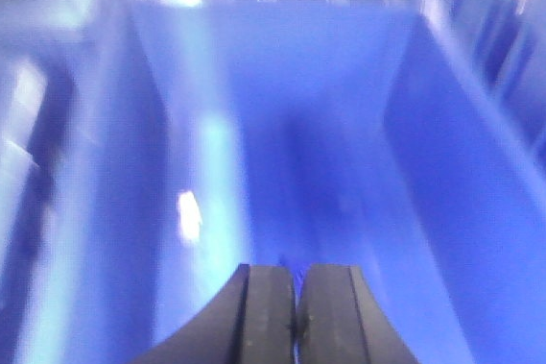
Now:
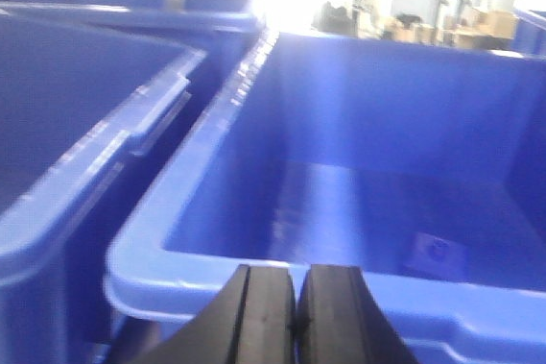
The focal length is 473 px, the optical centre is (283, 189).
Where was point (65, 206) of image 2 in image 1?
out of view
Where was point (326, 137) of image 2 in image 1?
[205, 99]
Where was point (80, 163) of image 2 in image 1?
out of view
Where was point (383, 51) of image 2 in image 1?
[250, 11]
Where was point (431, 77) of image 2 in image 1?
[303, 33]
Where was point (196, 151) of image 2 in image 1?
[41, 315]
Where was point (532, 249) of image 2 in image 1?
[396, 203]
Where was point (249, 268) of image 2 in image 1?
on the gripper
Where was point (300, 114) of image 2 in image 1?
[173, 81]
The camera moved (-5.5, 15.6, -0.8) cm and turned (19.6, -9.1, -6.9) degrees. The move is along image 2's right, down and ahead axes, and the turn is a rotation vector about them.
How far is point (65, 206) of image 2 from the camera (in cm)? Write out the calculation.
Match in image 1: out of view, so can't triangulate
Depth ~ 19.4 cm
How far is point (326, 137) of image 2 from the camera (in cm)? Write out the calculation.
Match in image 1: (205, 99)
Lens distortion: small
Without the rotation = (205, 99) rotated by (-19.6, 9.1, 6.9) degrees = (283, 258)
Disparity in y = 258 - 137 = 121 px
Pixels from centre = 258 - 189 = 69 px
Depth = (focal length * move down - pixels from centre * move ahead) / disparity = (473 * 15.6 - 69 * (-0.8)) / 121 = (7378.8 - (-55.2)) / 121 = 7434 / 121 = 61.4 cm
